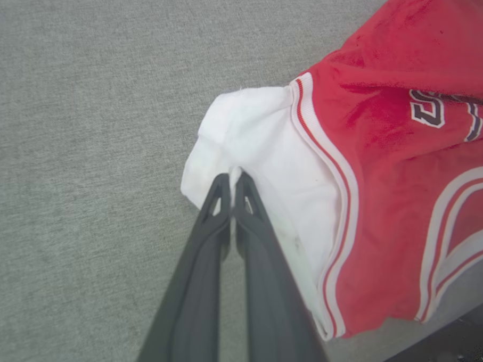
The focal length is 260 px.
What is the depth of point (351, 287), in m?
0.151
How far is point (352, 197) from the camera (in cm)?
15.9
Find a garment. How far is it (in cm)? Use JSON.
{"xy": [383, 202], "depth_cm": 16.4}
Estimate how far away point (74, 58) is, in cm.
16.9
